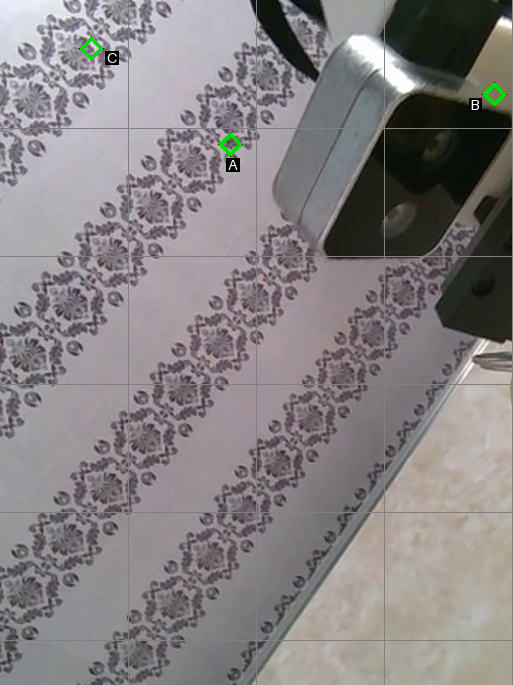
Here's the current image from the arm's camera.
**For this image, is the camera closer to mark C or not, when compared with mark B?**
no

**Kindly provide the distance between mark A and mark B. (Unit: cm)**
52.2

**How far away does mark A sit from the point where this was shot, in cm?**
65.5

